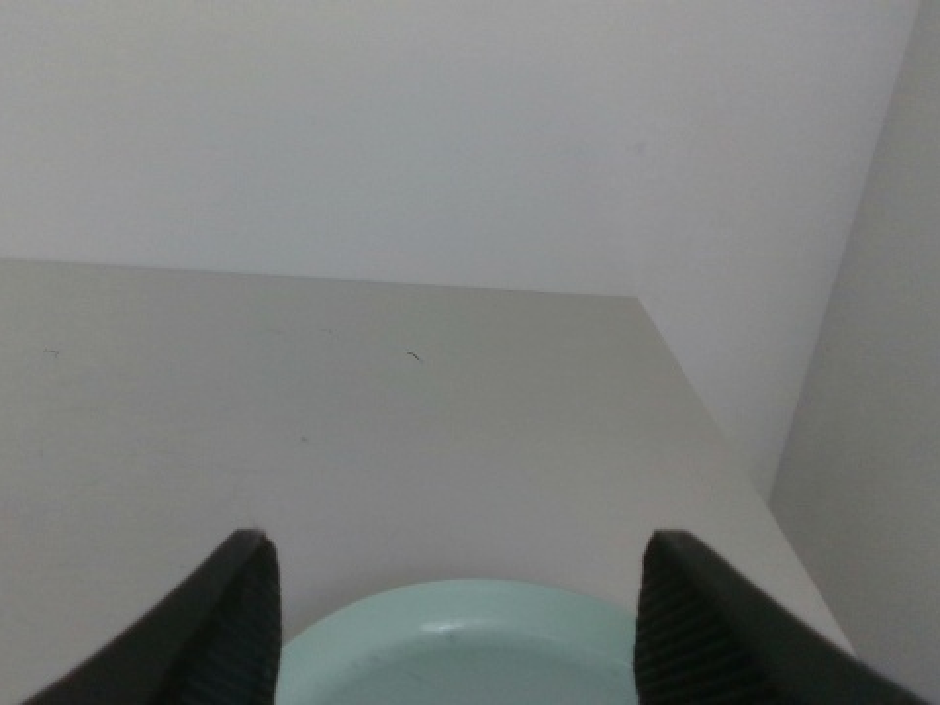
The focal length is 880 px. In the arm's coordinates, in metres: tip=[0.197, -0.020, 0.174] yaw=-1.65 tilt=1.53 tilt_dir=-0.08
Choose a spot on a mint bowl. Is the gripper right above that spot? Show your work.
Mint bowl: at (459, 662)
Spot straight below the gripper: below the image
Error right in the image ≈ 0.014 m
Error up in the image ≈ 0.159 m
Image right, in the arm's axes = (cos(yaw), sin(yaw)) = (cos(-1.65), sin(-1.65)) = (-0.079, -0.997)
Image up, in the arm's axes = (-sin(yaw), cos(yaw)) = (0.997, -0.079)
Move = error right * image right + error up * image up = 0.014 * (-0.079, -0.997) + 0.159 * (0.997, -0.079) = (0.157, -0.027) m
Target = tip + move = (0.197, -0.020) + (0.157, -0.027) = (0.354, -0.047) m
Length of the move = sqrt(0.157^2 + (-0.027)^2) = 0.159 m
Lined up (within 0.02 m)? 0.159 >= 0.02, so no
